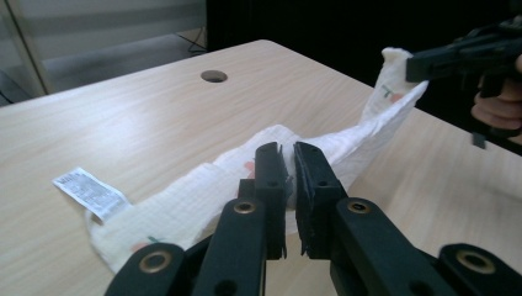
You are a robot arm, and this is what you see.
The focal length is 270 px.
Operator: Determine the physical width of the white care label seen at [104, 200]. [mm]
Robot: The white care label seen at [104, 200]: about 28 millimeters.
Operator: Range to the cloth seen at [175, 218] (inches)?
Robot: Close to 10.6 inches.
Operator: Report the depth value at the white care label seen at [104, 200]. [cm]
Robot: The camera is 27.2 centimeters from the white care label seen at [104, 200].
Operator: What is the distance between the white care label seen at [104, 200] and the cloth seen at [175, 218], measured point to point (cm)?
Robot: Around 7.7 centimeters.
